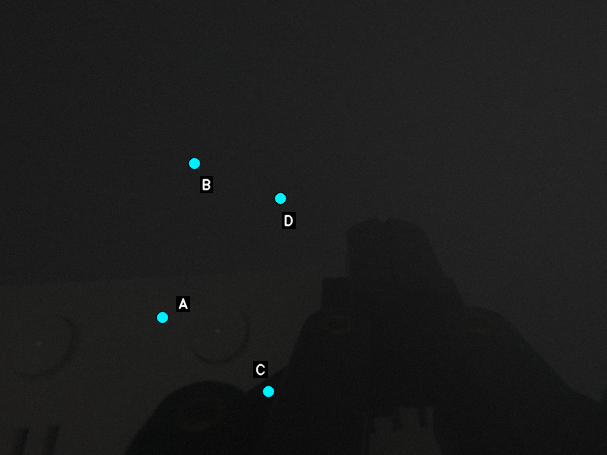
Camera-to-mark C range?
2.7 in.
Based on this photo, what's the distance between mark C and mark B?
4.8 in.
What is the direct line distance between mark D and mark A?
2.7 in.
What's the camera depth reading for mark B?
6.7 in.
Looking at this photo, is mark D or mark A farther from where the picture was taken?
Mark D.
